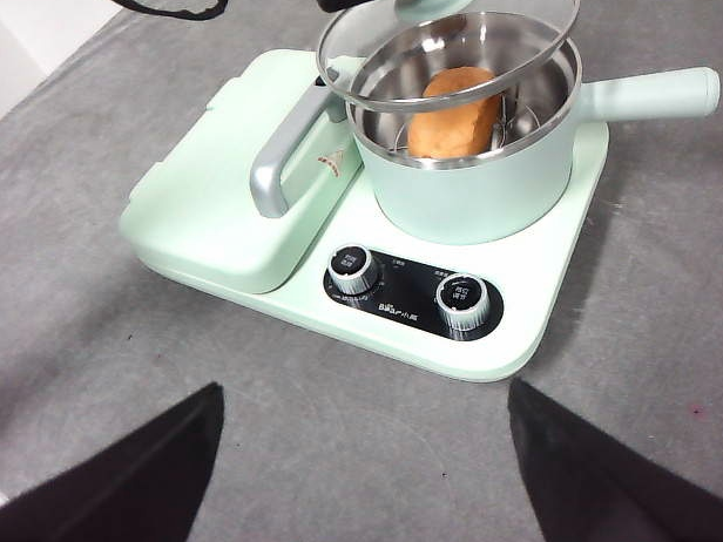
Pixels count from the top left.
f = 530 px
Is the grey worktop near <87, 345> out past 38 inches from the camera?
No
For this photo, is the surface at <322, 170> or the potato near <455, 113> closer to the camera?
The potato near <455, 113>
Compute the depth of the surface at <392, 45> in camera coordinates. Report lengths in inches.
About 15.4 inches
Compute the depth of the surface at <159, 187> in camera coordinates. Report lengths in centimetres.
About 47.0 centimetres
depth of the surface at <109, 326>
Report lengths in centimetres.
About 51.0 centimetres
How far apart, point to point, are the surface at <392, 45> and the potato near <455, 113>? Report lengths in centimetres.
About 8.2 centimetres
